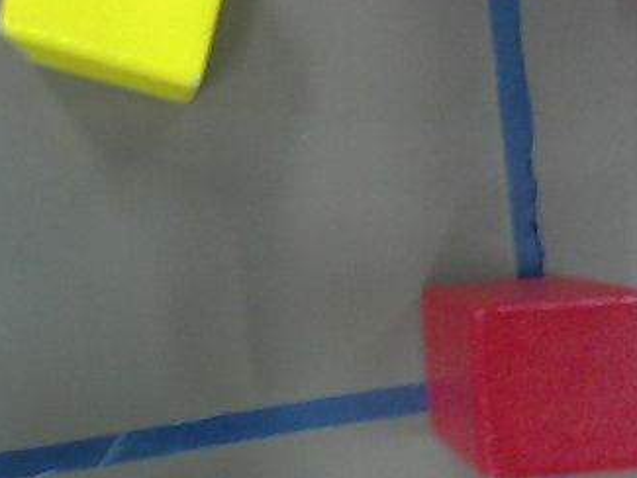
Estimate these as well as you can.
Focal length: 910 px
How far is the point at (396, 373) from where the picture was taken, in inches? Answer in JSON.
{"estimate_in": 11.3}
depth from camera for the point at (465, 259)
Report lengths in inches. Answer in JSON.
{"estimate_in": 11.4}
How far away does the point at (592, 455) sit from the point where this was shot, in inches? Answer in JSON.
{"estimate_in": 9.8}
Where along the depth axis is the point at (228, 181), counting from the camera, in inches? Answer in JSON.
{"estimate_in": 10.8}
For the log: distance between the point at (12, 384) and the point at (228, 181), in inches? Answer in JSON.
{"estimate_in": 3.5}
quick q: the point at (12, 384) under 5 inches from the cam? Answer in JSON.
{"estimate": false}
